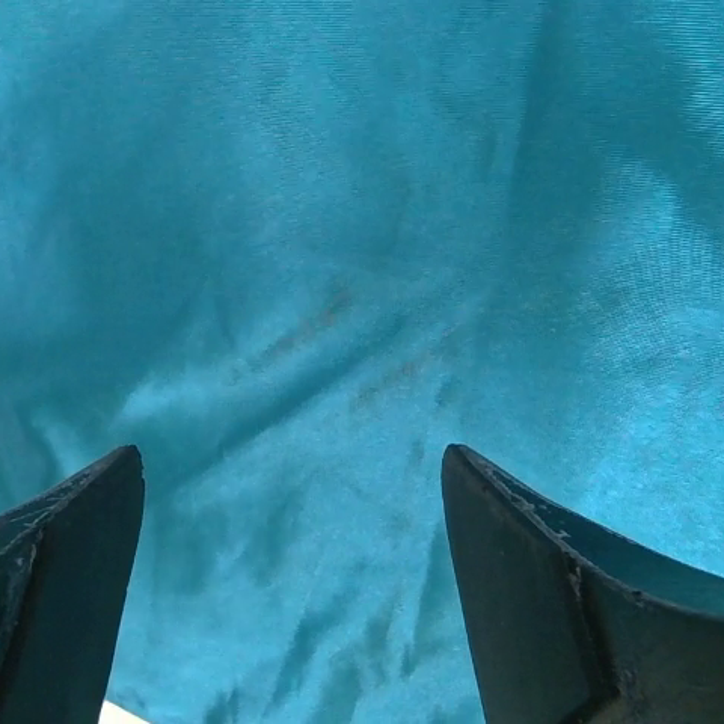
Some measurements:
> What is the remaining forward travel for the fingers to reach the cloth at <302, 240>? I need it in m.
Around 0.08 m
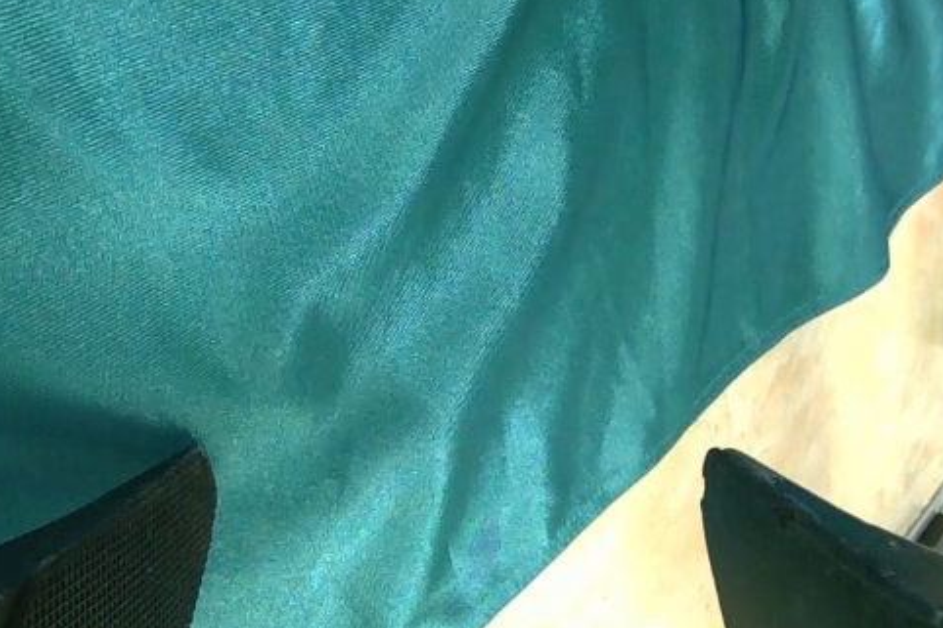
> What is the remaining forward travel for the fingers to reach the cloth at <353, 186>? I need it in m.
Around 0.05 m
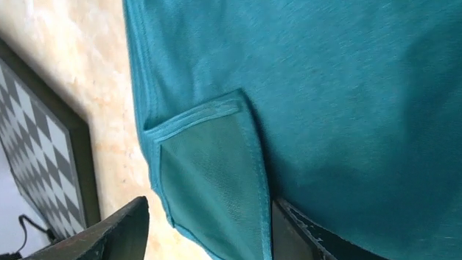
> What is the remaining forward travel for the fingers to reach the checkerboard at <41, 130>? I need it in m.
Around 0.15 m
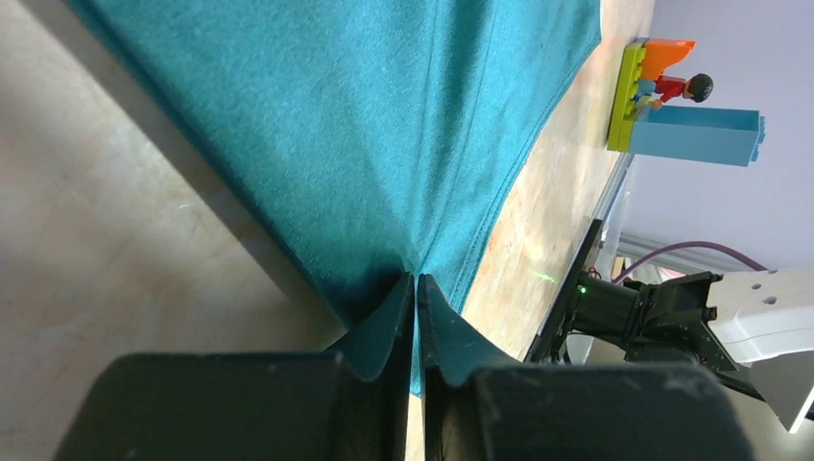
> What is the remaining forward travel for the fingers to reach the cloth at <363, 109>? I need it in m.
Around 0.01 m
